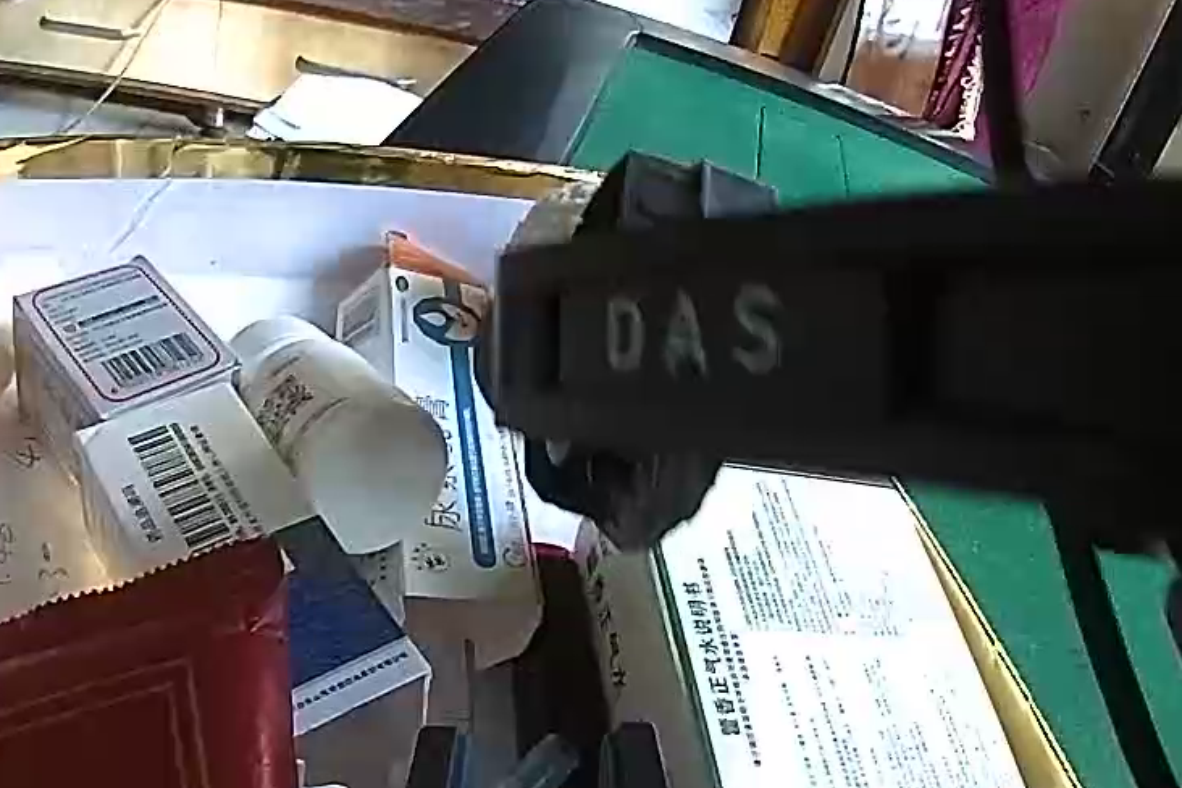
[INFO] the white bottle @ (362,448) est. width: 2.4cm
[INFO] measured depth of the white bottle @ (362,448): 18.0cm
